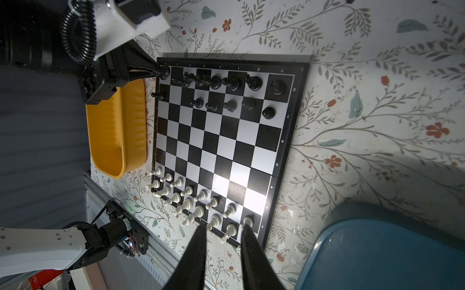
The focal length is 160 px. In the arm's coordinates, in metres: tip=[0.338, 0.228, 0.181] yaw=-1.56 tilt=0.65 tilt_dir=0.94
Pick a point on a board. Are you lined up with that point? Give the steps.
Board: at (223, 149)
Where the gripper would land if lowered straight down: (281, 169)
Offset right in the picture ≈ -0.093 m
Offset up in the picture ≈ 0.021 m
Picture right, in the arm's axes = (cos(yaw), sin(yaw)) = (cos(-1.56), sin(-1.56)) = (0.011, -1.000)
Picture up, in the arm's axes = (-sin(yaw), cos(yaw)) = (1.000, 0.011)
Move = offset right * picture right + offset up * picture up = -0.093 * (0.011, -1.000) + 0.021 * (1.000, 0.011) = (0.020, 0.093) m
Target = tip + move = (0.338, 0.228) + (0.020, 0.093) = (0.358, 0.321) m
Distance to move = sqrt(0.020^2 + 0.093^2) = 0.095 m
Lined up (within 0.02 m)? 0.095 >= 0.02, so no
